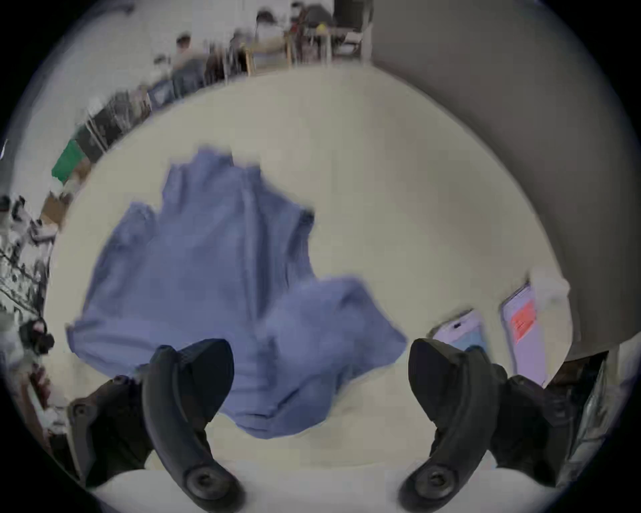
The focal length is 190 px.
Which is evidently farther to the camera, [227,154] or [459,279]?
[227,154]

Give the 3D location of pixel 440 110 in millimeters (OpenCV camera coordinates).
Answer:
(389, -475, 410)

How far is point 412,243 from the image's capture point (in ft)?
0.724

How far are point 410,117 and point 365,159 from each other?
0.266 m

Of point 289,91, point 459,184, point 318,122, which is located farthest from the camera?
point 289,91

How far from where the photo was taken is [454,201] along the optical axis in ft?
0.810

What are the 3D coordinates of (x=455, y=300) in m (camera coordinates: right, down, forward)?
(0.164, 0.052, 0.190)

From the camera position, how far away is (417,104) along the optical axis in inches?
16.67

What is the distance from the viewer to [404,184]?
263 mm

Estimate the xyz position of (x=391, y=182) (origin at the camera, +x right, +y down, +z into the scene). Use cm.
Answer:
(10.8, -11.3, 26.5)

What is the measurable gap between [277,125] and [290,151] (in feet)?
0.435

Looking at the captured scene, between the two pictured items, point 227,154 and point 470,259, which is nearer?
point 470,259

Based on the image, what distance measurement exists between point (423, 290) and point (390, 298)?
0.042 meters

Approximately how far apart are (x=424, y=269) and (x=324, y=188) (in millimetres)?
176

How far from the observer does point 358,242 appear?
229 millimetres

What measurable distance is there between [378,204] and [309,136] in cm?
21.3

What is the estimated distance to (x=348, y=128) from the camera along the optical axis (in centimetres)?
33.9

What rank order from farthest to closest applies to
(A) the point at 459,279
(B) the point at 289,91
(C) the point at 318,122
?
(B) the point at 289,91, (C) the point at 318,122, (A) the point at 459,279

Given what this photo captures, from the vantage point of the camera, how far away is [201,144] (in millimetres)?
374

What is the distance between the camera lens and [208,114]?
497 millimetres

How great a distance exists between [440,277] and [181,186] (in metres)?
0.487

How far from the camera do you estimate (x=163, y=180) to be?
334 millimetres

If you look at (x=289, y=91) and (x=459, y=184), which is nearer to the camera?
(x=459, y=184)
